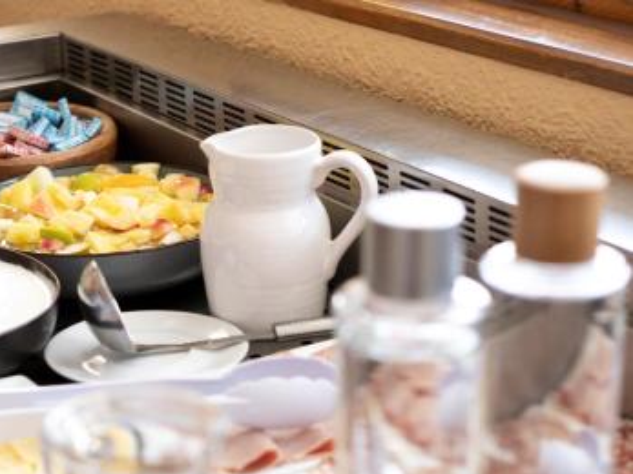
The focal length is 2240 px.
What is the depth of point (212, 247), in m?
1.749
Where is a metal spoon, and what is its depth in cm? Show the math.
Position in the image: (124, 343)
Opposite edges: (83, 312), (329, 332)
Span in the image = sqrt((329 - 83)^2 + (332 - 312)^2) = 247 px
Real span: about 18.5 cm
Distance from the camera = focal length * real span / span in the image = 2240 * 18.5 / 247 = 167.8 cm
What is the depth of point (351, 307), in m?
1.225
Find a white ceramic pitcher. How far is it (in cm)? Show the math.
Position in the image: (274, 225)
Opposite edges: (258, 332), (285, 126)
Span in the image = sqrt((285 - 258)^2 + (332 - 126)^2) = 208 px
Real span: about 16.1 cm
Distance from the camera = focal length * real span / span in the image = 2240 * 16.1 / 208 = 173.4 cm
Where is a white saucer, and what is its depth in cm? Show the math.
Position in the image: (145, 329)
Opposite edges: (44, 358), (247, 343)
Span in the image = sqrt((247 - 44)^2 + (358 - 343)^2) = 204 px
Real span: about 15.5 cm
Distance from the camera = focal length * real span / span in the image = 2240 * 15.5 / 204 = 170.2 cm
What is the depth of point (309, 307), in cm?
175.8
